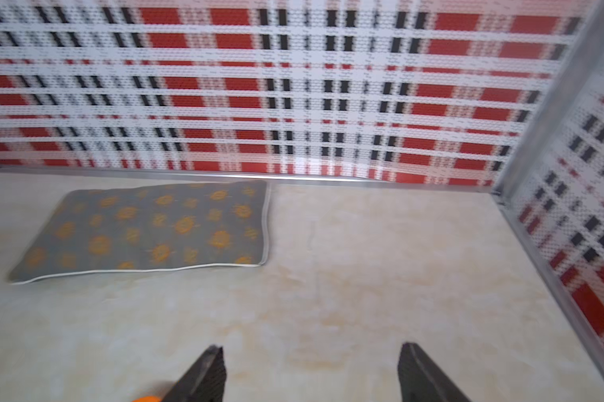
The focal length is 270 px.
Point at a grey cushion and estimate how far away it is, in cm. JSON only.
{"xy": [146, 227], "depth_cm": 41.0}
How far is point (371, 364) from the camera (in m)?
0.332
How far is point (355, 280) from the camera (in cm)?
41.2
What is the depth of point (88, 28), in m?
0.454
